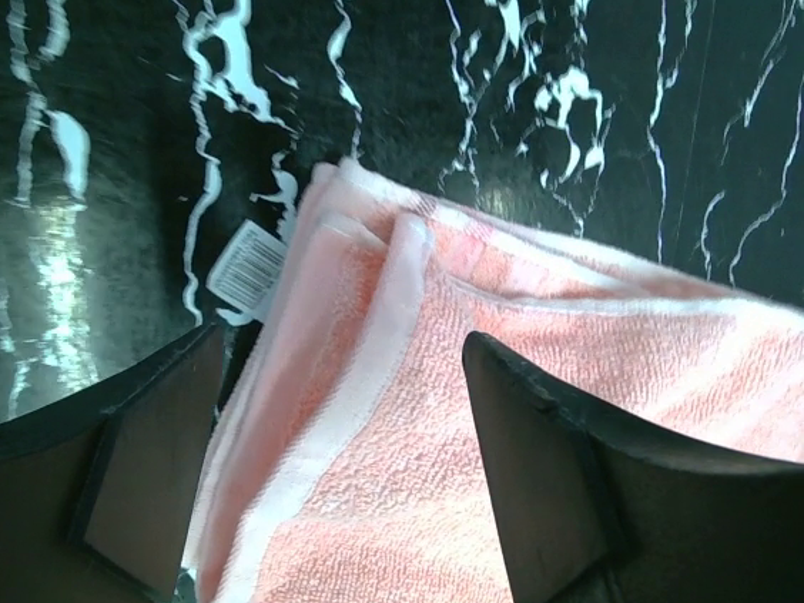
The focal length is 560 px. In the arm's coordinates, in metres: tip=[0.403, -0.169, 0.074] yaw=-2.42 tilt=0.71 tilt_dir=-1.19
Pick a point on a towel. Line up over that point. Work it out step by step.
Towel: pixel (342, 496)
Where the gripper would land: (314, 311)
Error right in the image ≈ 0.009 m
Error up in the image ≈ -0.065 m
Image right, in the arm's axes = (cos(yaw), sin(yaw)) = (cos(-2.42), sin(-2.42)) = (-0.751, -0.661)
Image up, in the arm's axes = (-sin(yaw), cos(yaw)) = (0.661, -0.751)
Move = error right · image right + error up · image up = 0.009 · (-0.751, -0.661) + (-0.065) · (0.661, -0.751) = (-0.050, 0.043) m
New position = tip + move = (0.403, -0.169) + (-0.050, 0.043) = (0.353, -0.126) m
Distance to move = √((-0.050)² + 0.043²) = 0.066 m
Already lined up (within 0.02 m)? 0.066 ≥ 0.02, so no
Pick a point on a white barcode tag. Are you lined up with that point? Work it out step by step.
White barcode tag: pixel (244, 274)
Where the gripper would land: (314, 311)
Error right in the image ≈ -0.020 m
Error up in the image ≈ 0.008 m
Image right, in the arm's axes = (cos(yaw), sin(yaw)) = (cos(-2.42), sin(-2.42)) = (-0.751, -0.661)
Image up, in the arm's axes = (-sin(yaw), cos(yaw)) = (0.661, -0.751)
Move = error right · image right + error up · image up = -0.020 · (-0.751, -0.661) + 0.008 · (0.661, -0.751) = (0.020, 0.007) m
New position = tip + move = (0.403, -0.169) + (0.020, 0.007) = (0.423, -0.162) m
Distance to move = √(0.020² + 0.007²) = 0.021 m
Lined up (within 0.02 m)? 0.021 ≥ 0.02, so no
